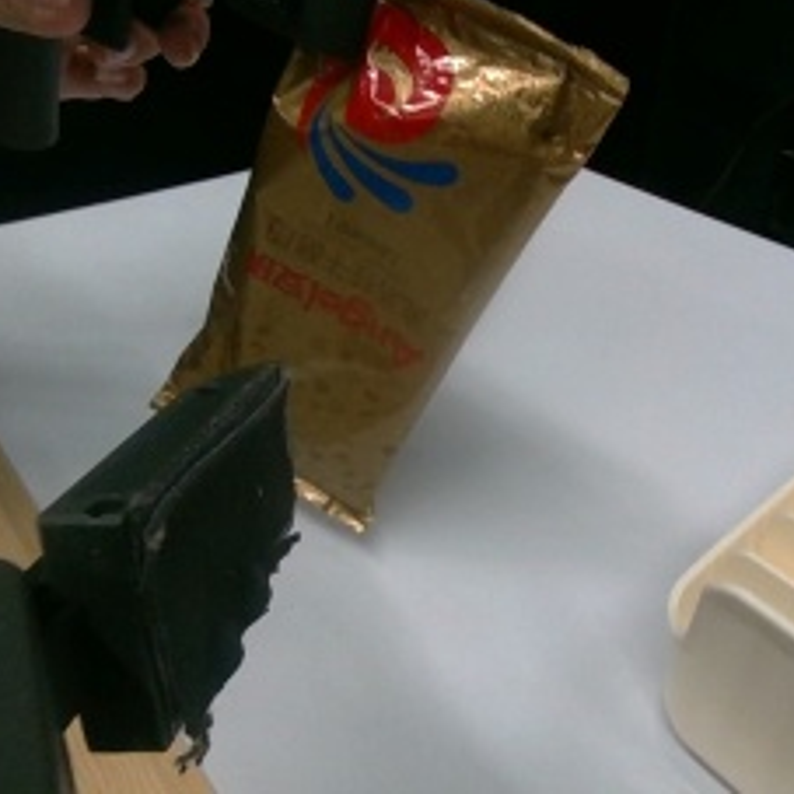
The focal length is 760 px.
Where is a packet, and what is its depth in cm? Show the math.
Location: (379, 239)
Edges: (256, 161), (487, 300)
Apparent size = √((487 - 256)² + (300 - 161)²) = 270 px
Physical size ≈ 8.2 cm
Distance = focal length · physical size / apparent size = 760 · 8.2 / 270 = 23.1 cm
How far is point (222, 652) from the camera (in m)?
0.076
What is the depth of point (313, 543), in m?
0.310
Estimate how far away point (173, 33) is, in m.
0.243
